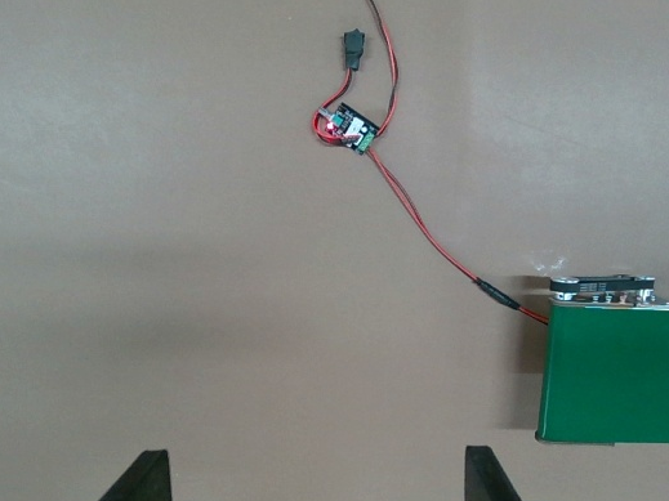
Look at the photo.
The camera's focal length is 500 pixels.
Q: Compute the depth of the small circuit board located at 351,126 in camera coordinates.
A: 53.7 centimetres.
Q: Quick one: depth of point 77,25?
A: 54.2 centimetres.
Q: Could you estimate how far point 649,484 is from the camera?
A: 59.4 centimetres.
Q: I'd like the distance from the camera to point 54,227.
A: 57.2 centimetres.
